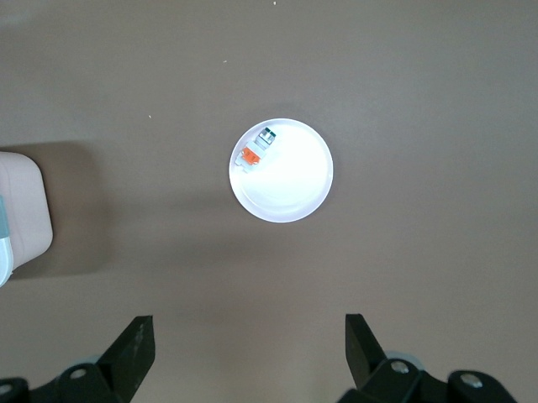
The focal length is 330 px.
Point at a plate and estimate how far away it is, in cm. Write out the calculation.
Pixel: (294, 180)
Endpoints: (229, 170), (333, 170)
Span in the image = 333 − 229 = 104 px
Actual span ≈ 18.6 cm
Depth = focal length × actual span / span in the image = 330 × 18.6 / 104 = 59.0 cm
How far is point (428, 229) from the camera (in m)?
0.600
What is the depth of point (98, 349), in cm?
65.9
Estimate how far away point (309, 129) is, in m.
0.568
